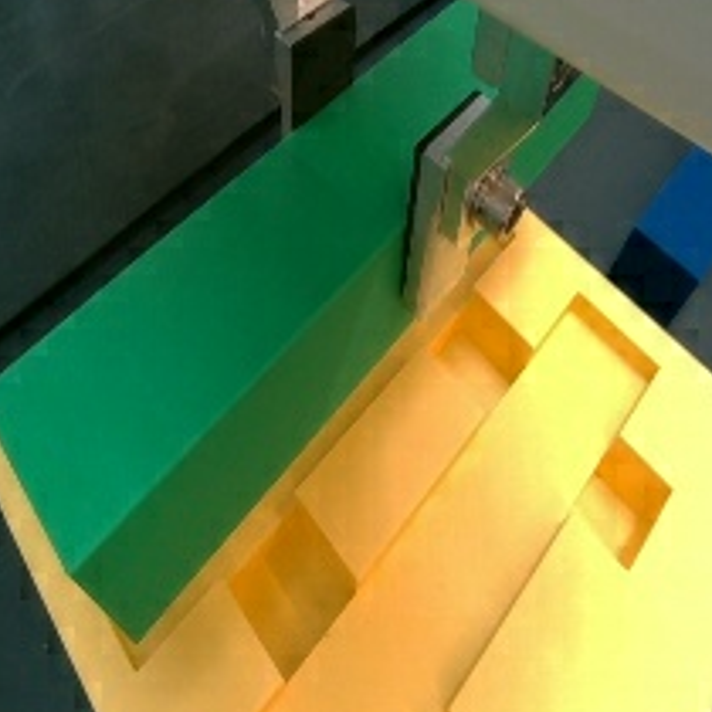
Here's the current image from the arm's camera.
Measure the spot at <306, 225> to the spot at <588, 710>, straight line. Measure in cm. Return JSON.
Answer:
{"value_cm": 14.3}
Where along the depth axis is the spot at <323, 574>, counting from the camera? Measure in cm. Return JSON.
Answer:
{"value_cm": 20.4}
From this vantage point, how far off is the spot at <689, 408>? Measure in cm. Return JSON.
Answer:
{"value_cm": 21.3}
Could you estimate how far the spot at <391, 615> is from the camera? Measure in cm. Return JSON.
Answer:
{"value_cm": 18.5}
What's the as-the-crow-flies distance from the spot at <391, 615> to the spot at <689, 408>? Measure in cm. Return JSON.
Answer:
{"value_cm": 13.3}
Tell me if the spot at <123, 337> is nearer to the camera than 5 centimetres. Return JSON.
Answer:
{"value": false}
